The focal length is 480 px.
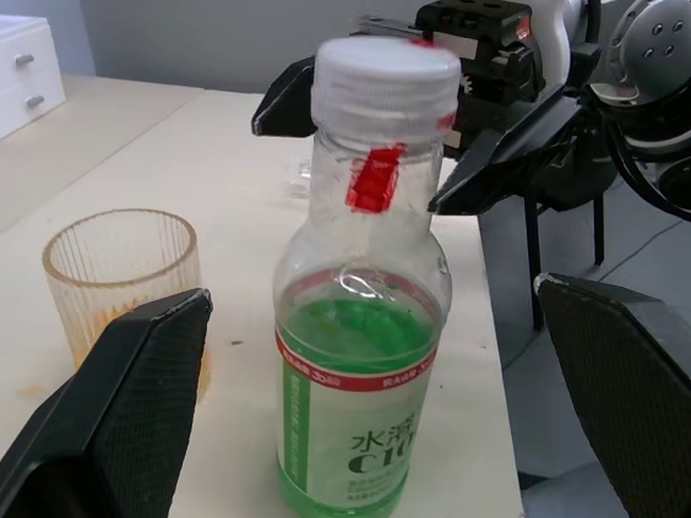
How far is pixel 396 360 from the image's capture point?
0.162 meters

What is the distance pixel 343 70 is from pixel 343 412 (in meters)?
0.113

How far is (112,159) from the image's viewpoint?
50.1 centimetres

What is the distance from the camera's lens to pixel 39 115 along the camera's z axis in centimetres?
57.8

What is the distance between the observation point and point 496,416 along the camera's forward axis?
0.272m

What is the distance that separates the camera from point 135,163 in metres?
0.497

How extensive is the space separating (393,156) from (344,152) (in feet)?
0.044

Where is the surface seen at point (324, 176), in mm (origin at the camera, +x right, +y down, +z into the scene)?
(-7, -24, 142)

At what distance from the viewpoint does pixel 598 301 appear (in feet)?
0.265

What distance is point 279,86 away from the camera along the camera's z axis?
0.172 metres

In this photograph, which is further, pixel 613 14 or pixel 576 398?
pixel 613 14

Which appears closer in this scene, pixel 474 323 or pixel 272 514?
pixel 272 514

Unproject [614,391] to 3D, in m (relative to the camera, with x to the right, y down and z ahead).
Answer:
(0.042, 0.021, 0.077)

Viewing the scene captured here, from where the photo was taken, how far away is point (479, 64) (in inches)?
7.33

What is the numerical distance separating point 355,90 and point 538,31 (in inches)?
4.12

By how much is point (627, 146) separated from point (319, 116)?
0.859 ft

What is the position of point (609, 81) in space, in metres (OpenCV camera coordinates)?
(0.148, -0.100, 0.272)

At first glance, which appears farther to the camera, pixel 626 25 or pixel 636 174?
pixel 636 174

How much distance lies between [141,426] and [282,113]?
0.431ft

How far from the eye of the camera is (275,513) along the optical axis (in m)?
0.216

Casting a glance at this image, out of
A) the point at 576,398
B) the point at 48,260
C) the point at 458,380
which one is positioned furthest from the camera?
the point at 458,380

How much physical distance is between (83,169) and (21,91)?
6.70 inches

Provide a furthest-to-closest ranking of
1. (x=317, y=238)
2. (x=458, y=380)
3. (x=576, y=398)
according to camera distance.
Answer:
(x=458, y=380) → (x=317, y=238) → (x=576, y=398)
